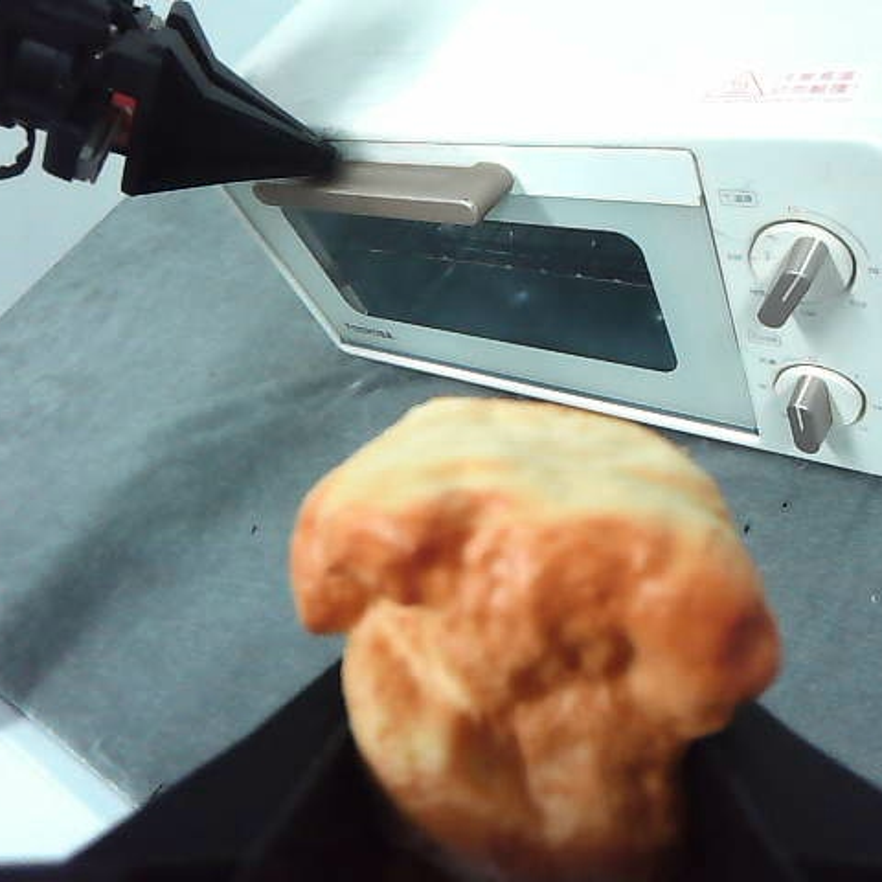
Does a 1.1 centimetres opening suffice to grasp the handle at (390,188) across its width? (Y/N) N
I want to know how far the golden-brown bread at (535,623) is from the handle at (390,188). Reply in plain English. My estimate is 30.0 centimetres.
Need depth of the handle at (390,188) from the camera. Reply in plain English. It's roughly 34.6 centimetres from the lens.
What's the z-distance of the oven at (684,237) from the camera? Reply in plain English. I'd say 31.1 centimetres.
